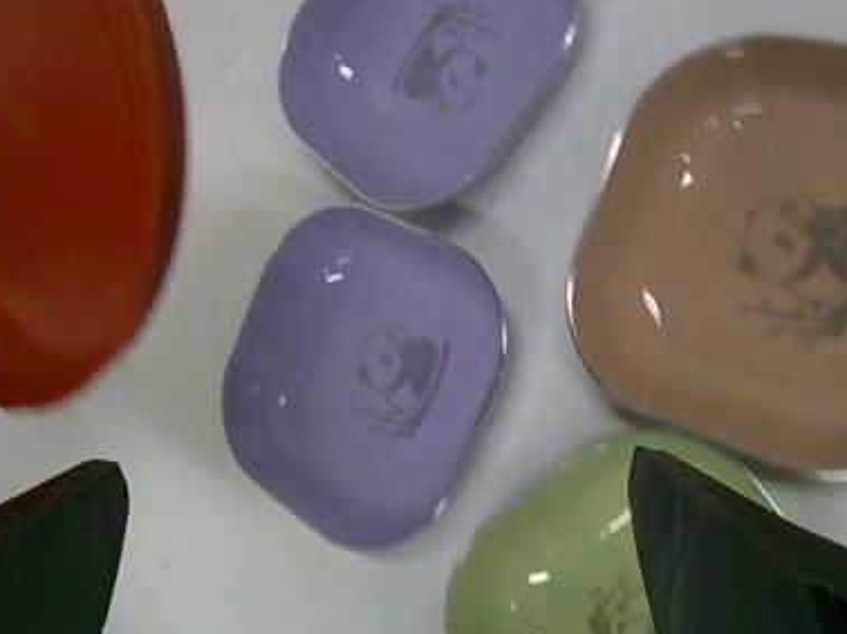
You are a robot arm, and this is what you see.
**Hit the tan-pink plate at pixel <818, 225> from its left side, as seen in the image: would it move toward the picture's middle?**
No.

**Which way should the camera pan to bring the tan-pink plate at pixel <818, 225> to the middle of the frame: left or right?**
Right.

